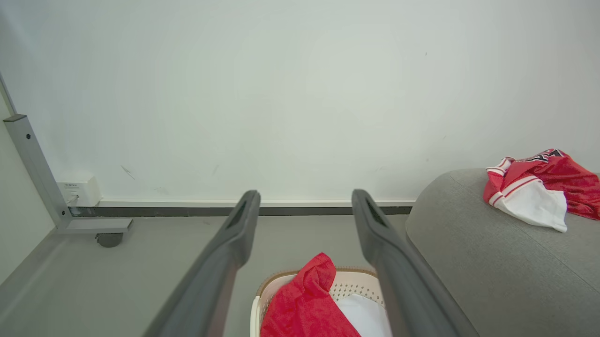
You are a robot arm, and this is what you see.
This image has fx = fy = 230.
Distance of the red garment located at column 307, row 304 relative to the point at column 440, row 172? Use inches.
29.1 inches
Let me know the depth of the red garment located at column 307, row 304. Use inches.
19.3 inches
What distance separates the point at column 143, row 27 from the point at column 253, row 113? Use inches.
13.1 inches
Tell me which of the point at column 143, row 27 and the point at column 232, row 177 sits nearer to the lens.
the point at column 143, row 27
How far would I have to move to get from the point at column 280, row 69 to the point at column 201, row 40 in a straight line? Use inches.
8.2 inches
